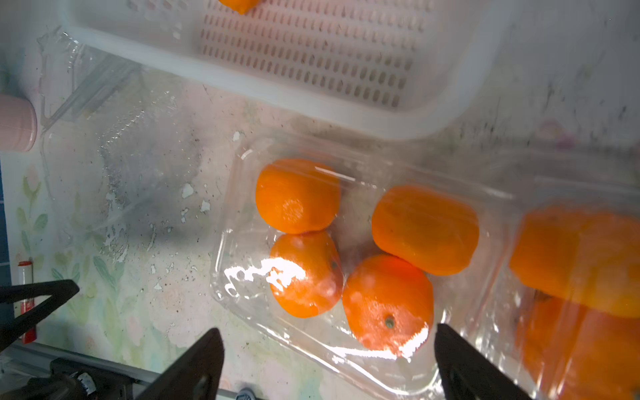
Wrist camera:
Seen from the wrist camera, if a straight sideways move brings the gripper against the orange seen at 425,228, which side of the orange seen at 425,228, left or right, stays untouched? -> right
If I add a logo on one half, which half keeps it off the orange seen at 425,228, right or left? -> left
